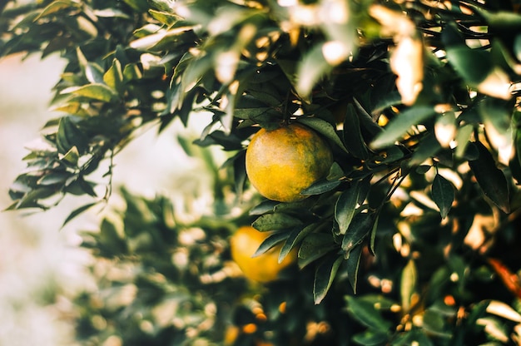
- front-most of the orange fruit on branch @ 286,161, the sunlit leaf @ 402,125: The sunlit leaf
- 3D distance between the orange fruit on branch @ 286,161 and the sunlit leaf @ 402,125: 149 mm
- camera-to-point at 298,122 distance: 614 mm
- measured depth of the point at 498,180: 577 mm
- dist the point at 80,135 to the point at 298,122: 218 mm
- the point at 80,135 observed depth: 684 mm
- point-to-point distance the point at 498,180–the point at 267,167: 189 mm
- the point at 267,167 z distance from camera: 603 mm
